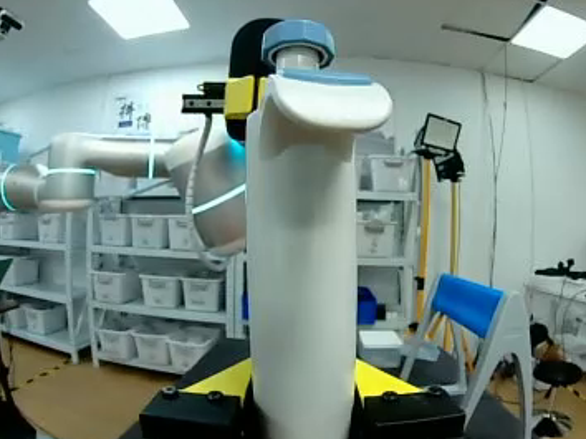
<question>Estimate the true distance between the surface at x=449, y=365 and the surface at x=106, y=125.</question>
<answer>131.0 in</answer>
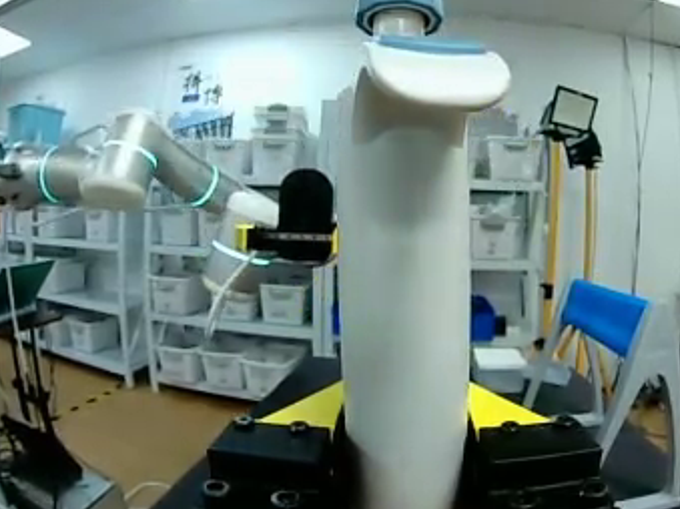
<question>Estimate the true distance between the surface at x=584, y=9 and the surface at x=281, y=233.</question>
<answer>110.4 in</answer>
